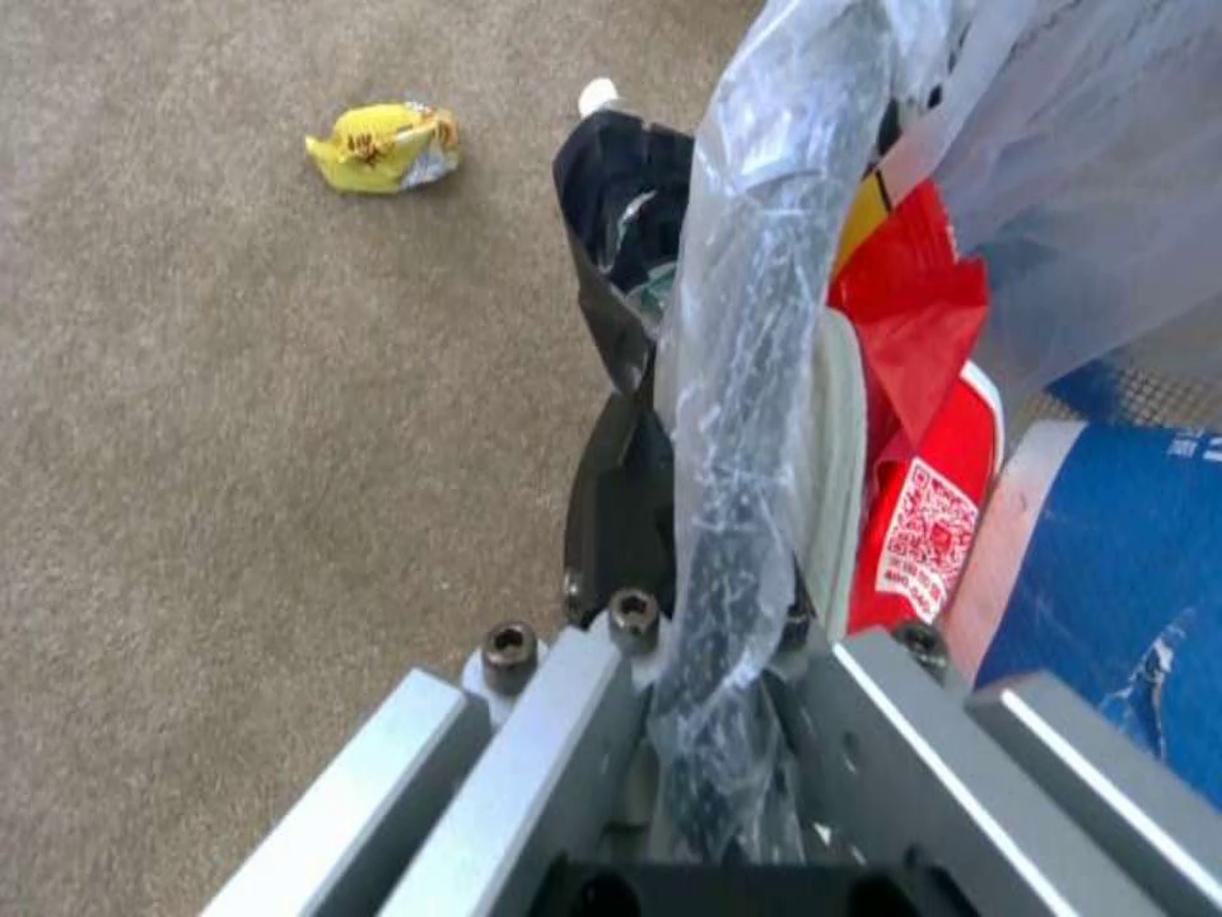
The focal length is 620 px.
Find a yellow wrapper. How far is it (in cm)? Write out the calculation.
Position in the image: (383, 148)
Opposite edges: (315, 163), (457, 132)
Span in pixels = √((457 - 315)² + (163 - 132)²) = 145 px
Real span ≈ 9.4 cm
Depth = focal length · real span / span in pixels = 620 · 9.4 / 145 = 40.2 cm
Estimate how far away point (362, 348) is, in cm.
39.4
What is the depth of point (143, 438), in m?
0.344
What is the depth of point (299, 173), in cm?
42.3
